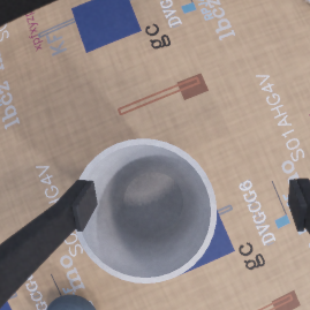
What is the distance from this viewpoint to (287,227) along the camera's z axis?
280mm

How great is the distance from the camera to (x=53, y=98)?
0.297 metres

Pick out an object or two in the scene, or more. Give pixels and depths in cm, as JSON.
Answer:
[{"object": "cup", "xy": [147, 211], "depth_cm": 28.2}]

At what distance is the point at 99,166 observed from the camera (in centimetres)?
19.4

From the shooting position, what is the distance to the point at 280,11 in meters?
0.294

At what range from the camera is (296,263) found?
27.7 centimetres

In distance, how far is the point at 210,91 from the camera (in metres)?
0.291

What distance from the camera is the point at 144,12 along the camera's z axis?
299 millimetres
